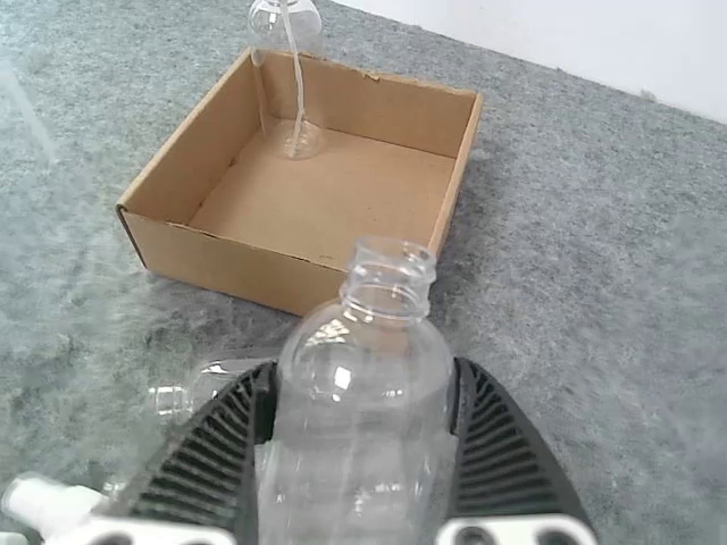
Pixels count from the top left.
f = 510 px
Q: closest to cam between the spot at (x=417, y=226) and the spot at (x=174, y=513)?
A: the spot at (x=174, y=513)
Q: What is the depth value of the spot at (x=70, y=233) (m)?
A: Roughly 0.300 m.
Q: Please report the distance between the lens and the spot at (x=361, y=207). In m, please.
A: Maybe 0.299 m.
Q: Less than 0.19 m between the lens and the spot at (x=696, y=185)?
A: no
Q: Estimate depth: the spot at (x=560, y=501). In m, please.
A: It's roughly 0.082 m from the lens.
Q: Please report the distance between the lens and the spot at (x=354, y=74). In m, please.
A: 0.295 m from the camera.
